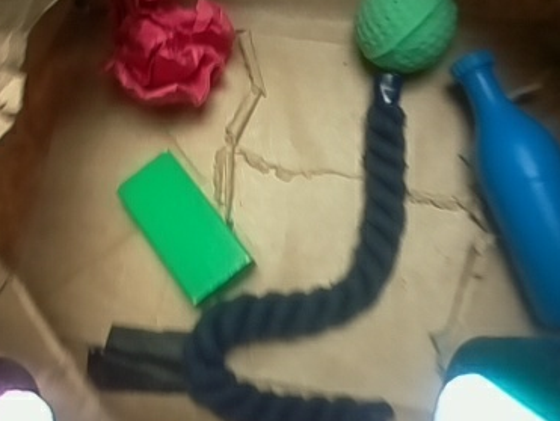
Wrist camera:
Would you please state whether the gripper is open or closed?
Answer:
The gripper appears to be open.
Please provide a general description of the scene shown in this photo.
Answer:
The photo shows a worn, light brown surface with several objects on it, including a crumpled red item, a green rectangular block, a textured green ball, a blue bottle-shaped object and a dark twisted rope. A flat black item lies near the rope at the lower left. Brightly lit parts, apparently the gripper's fingertips, are visible at the two bottom corners.
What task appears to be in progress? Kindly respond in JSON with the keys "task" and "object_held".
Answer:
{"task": "possibly picking up or sorting assorted objects from a light brown surface", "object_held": null}
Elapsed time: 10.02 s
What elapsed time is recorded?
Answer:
10.02 s
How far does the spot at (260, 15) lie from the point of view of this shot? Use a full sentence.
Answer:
Relative to the camera, the spot at (260, 15) sits at a depth of 23.0 centimeters.
